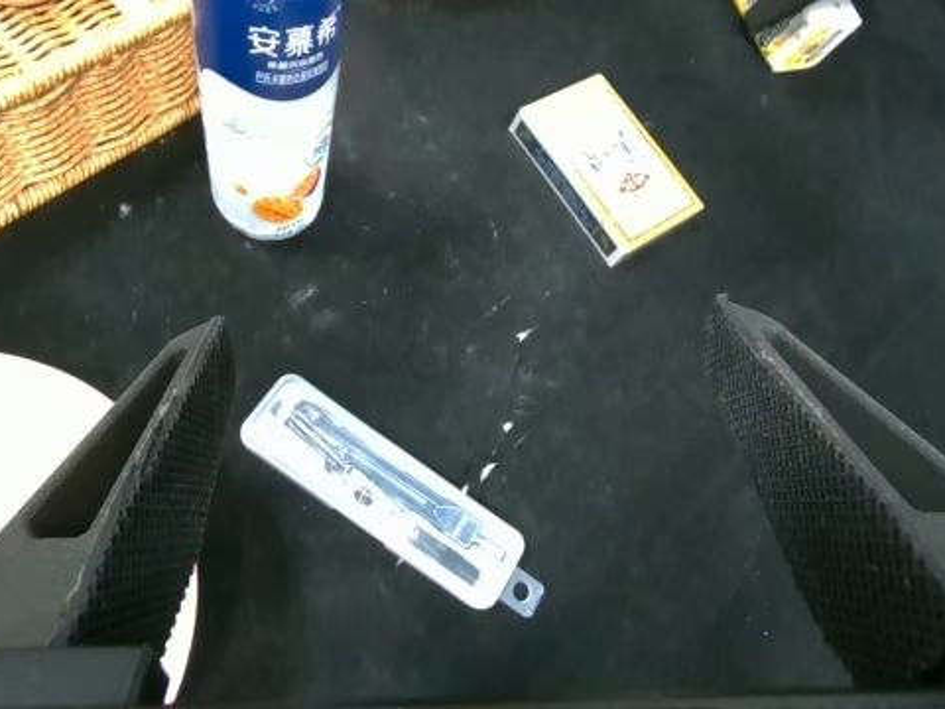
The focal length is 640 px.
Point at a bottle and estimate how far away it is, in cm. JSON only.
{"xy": [268, 40], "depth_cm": 18.5}
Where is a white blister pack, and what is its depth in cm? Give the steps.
Location: (304, 434)
Endpoints: (259, 404), (538, 600)
Span in pixels = √((538 − 259)² + (600 − 404)²) = 341 px
Actual span ≈ 14.4 cm
Depth = focal length × actual span ÷ span in pixels = 640 × 14.4 ÷ 341 = 27.0 cm
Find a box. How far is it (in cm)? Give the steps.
Location: (611, 174)
Endpoints: (553, 95), (657, 236)
Span in pixels = √((657 − 553)² + (236 − 95)²) = 175 px
Actual span ≈ 9.6 cm
Depth = focal length × actual span ÷ span in pixels = 640 × 9.6 ÷ 175 = 35.1 cm
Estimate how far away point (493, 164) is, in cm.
34.3
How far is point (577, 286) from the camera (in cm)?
32.9
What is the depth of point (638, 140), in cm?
34.9
